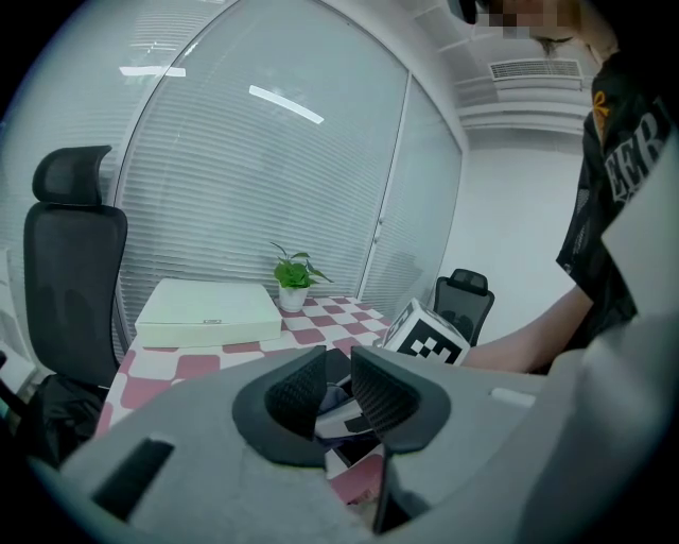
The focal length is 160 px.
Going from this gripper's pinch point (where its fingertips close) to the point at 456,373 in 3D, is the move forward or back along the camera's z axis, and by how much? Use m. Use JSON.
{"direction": "back", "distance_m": 0.051}

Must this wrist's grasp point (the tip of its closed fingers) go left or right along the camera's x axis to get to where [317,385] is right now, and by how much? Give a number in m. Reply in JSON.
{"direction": "left", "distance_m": 0.022}

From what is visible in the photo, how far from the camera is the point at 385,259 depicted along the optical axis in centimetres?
96.7

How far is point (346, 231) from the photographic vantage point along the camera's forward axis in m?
0.748

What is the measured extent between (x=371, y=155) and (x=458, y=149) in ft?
4.940

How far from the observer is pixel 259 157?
45.3 cm

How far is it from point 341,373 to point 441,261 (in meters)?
1.656

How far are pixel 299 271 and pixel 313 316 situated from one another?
163 mm

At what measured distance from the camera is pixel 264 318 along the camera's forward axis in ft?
1.149

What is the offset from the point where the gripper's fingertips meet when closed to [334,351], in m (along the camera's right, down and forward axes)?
(-0.019, 0.143, 0.253)

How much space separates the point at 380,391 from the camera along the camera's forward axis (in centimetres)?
7.4

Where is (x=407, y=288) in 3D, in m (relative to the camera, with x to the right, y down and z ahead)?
(0.553, 0.150, 1.231)

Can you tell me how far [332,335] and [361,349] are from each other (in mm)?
383

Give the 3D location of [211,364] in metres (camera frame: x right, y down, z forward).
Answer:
(-0.243, 0.181, 0.230)

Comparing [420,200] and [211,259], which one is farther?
[420,200]

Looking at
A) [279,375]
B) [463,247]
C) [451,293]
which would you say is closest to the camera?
[279,375]

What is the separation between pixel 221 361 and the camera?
0.246 metres

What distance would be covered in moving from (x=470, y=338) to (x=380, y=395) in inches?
60.37

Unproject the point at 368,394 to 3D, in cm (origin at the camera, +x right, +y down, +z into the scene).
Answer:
(1.8, 7.9, 8.5)

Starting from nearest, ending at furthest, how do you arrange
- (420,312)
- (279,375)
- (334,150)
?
(279,375) < (420,312) < (334,150)

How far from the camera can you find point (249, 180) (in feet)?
1.516

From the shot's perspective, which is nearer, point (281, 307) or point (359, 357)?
point (359, 357)

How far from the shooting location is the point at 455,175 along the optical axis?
1317mm

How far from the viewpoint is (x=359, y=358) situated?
3.74 inches

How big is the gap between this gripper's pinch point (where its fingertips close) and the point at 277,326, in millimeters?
312

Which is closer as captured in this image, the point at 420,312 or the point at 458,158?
the point at 420,312

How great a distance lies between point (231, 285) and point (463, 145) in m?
2.462
